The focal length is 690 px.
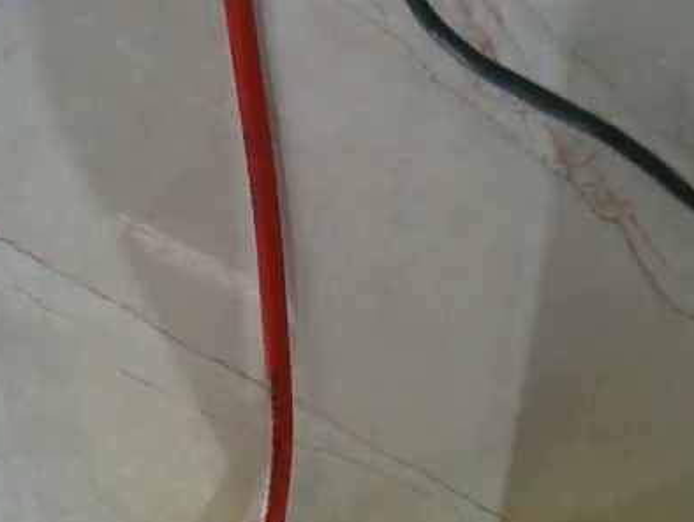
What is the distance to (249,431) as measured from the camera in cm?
9.1

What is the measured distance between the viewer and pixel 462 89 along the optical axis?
7.3cm

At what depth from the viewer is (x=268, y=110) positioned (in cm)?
8.0

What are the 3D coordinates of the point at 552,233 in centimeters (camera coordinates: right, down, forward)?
(2.2, -0.3, 7.4)

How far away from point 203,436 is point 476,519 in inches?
1.48

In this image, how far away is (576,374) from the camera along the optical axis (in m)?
0.076

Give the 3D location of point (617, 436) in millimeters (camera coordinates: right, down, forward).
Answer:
(31, 20, 76)

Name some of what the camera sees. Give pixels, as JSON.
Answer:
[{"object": "red strand", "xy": [261, 238]}]

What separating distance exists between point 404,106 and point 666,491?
52 mm

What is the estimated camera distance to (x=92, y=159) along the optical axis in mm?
89

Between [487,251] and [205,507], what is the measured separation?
0.177ft

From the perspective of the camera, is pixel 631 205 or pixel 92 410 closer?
pixel 631 205

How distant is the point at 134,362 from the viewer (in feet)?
0.307

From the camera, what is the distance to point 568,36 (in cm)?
6.9

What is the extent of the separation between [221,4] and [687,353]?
63 mm

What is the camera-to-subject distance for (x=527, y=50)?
2.78 inches

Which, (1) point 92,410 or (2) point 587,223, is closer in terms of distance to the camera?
(2) point 587,223
